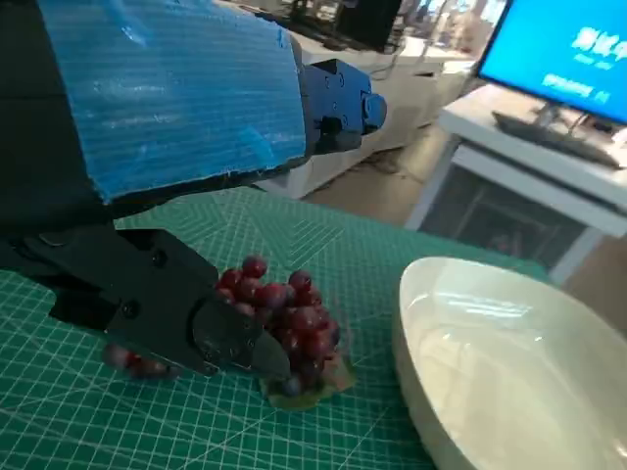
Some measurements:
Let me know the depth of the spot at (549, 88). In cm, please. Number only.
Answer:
110.4
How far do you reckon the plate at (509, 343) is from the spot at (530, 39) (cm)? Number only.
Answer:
104.5
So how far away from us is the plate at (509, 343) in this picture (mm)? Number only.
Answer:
377
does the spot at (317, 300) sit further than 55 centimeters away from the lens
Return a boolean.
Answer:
False
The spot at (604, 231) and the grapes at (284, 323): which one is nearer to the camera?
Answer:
grapes at (284, 323)
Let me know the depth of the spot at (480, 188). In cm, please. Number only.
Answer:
141.0
